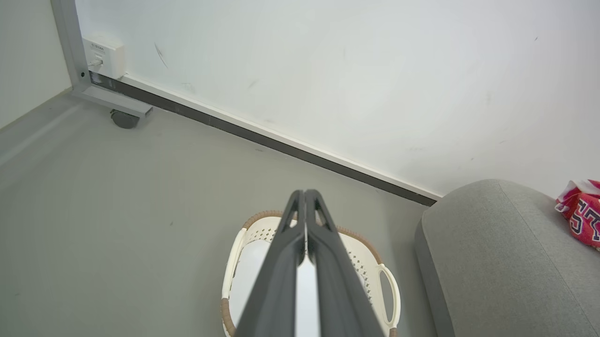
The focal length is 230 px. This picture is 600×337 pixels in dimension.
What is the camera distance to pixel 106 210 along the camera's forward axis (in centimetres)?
47.8

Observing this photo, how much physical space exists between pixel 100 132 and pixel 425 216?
94.1 centimetres

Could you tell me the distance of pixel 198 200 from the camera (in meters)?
0.576

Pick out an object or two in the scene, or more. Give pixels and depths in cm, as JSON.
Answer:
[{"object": "basket", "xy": [365, 262], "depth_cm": 49.4}]

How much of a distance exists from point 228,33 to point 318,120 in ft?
1.122

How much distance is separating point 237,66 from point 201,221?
43.1cm

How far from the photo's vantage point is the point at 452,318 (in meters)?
0.486

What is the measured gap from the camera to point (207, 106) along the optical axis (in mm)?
723

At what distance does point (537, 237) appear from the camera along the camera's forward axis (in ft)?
1.387

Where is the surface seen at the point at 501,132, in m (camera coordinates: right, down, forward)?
(0.626, -0.142, 0.691)

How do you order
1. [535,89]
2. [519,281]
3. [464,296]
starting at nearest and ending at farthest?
[519,281]
[464,296]
[535,89]

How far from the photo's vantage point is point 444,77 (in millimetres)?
604

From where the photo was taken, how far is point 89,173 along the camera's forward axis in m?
0.515

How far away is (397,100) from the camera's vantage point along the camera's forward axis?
25.99 inches

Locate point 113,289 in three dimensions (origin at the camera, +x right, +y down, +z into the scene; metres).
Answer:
(-0.333, 0.198, 0.395)

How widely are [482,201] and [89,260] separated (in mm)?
836

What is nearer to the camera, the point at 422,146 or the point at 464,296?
the point at 464,296

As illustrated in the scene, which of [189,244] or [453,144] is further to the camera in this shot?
[453,144]
